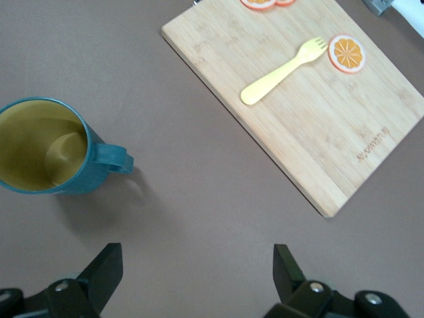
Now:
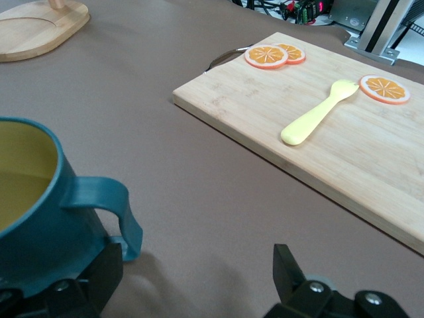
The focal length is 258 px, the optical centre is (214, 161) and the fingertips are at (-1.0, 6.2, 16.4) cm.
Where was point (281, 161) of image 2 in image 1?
[236, 114]
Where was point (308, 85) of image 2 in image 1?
[283, 38]
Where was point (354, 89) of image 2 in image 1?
[320, 52]
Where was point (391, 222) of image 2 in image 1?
[289, 172]
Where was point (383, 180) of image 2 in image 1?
[298, 142]
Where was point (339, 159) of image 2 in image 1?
[276, 121]
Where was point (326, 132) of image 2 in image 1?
[277, 94]
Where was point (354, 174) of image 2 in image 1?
[281, 134]
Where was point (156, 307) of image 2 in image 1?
[140, 198]
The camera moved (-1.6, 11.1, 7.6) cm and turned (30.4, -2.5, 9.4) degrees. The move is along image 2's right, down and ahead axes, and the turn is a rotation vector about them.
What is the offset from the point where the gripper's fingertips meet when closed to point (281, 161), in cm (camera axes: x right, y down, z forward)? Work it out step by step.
In image 1: (236, 114)
Lens distortion: small
Corrected for the turn = (236, 114) rotated by (-30.4, 2.5, -9.4) degrees = (252, 250)
Shift in y = 250 - 161 = 89 px
Pixels from centre = 250 - 161 = 89 px
Depth = (focal length * move down - pixels from centre * move ahead) / shift = (258 * 11.1 - 89 * 7.6) / 89 = (2863.8 - 676.4) / 89 = 2187.4 / 89 = 24.6 cm
Right of the camera = (x - centre x) * depth / focal length = (281 - 214) * 24.6 / 258 = 6.4 cm
Down from the camera = (y - centre y) * depth / focal length = (161 - 161) * 24.6 / 258 = 0.0 cm
From the fingertips = (right, down, depth) - fingertips = (6.4, 0.0, 24.6) - (-1.0, 6.2, 16.4) = (7.4, -6.2, 8.2) cm
Between the fingers? no
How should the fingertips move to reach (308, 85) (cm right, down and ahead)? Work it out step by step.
In image 1: (283, 38)
Lens distortion: small
Corrected for the turn = (283, 38) rotated by (-30.4, 2.5, -9.4) degrees = (279, 173)
Shift in y = 173 - 85 = 88 px
Pixels from centre = 173 - 161 = 12 px
Depth = (focal length * move down - pixels from centre * move ahead) / shift = (258 * 11.1 - 12 * 7.6) / 88 = (2863.8 - 91.2) / 88 = 2772.6 / 88 = 31.5 cm
Right of the camera ≈ 11.6 cm
Down from the camera ≈ -9.4 cm
From the fingertips = (right, down, depth) - fingertips = (11.6, -9.4, 31.5) - (-1.0, 6.2, 16.4) = (12.6, -15.6, 15.1) cm
Between the fingers? no
